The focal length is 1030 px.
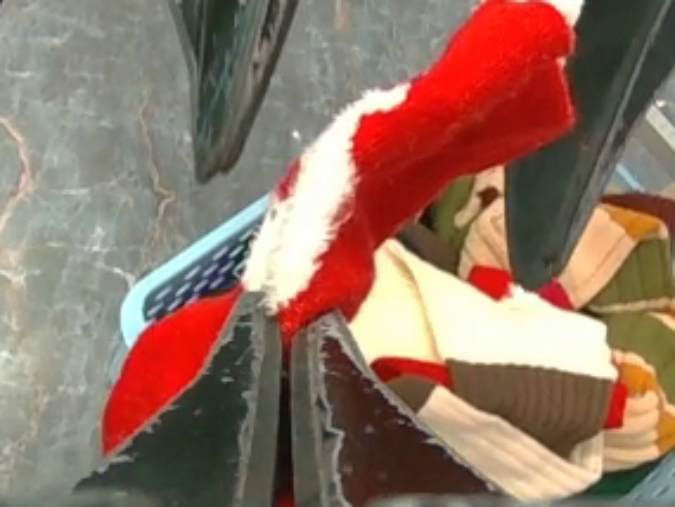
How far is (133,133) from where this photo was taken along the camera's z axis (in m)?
0.49

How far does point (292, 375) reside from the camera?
113 mm

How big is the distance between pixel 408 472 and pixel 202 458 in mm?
17

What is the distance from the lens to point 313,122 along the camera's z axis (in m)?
0.54

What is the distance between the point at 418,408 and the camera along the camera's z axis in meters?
0.38

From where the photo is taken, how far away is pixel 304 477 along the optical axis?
85mm

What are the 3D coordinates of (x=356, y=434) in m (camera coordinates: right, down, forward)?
(0.002, 0.016, 0.092)

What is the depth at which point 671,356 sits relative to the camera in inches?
19.53

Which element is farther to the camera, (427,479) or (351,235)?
(351,235)

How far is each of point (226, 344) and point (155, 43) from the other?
0.42 metres

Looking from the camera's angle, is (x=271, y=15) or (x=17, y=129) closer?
(x=271, y=15)

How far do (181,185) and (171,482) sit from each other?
419mm

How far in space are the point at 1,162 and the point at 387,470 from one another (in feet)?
1.35

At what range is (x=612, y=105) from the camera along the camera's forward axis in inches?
9.27

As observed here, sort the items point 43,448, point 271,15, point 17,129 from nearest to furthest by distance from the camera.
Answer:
point 271,15 → point 43,448 → point 17,129

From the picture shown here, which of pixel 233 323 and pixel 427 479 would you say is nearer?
pixel 427 479

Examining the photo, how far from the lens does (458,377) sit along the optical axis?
39.6cm

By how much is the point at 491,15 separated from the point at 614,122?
0.354 ft

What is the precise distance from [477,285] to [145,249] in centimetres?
15.1

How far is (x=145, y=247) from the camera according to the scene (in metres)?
0.47

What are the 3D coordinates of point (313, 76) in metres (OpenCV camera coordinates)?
(-0.013, -0.096, 0.550)

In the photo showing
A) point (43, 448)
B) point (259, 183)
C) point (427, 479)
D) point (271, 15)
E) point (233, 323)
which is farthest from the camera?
point (259, 183)

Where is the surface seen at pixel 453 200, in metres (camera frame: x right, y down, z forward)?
(0.055, -0.026, 0.496)
